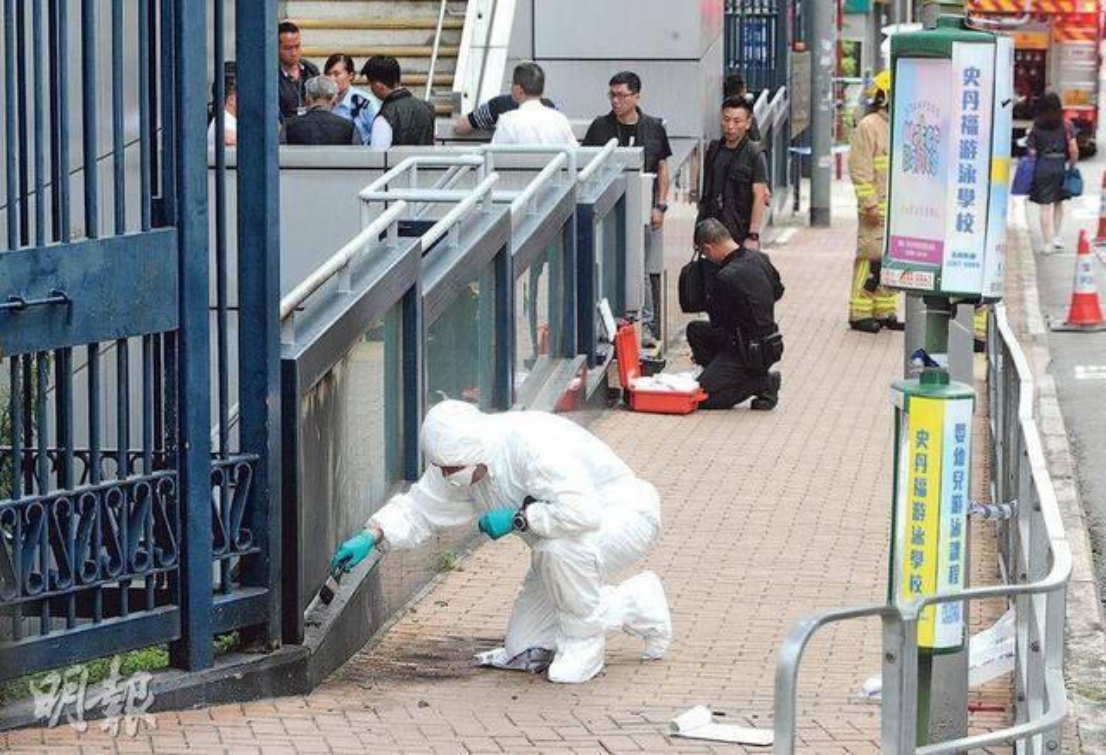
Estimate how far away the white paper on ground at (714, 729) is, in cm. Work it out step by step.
Opposite edges: (672, 719), (772, 732)
Real size ≈ 32.4 cm
Size in the image = sqrt((772 - 672)^2 + (732 - 719)^2) = 101 px
Focal length ≈ 2280 px
Distance = focal length * real size / size in the image = 2280 * 32.4 / 101 = 731.4 cm
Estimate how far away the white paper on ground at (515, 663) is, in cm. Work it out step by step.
Opposite edges: (473, 658), (550, 661)
Real size ≈ 28.5 cm
Size in the image = sqrt((550 - 473)^2 + (661 - 658)^2) = 77 px
Distance = focal length * real size / size in the image = 2280 * 28.5 / 77 = 843.9 cm
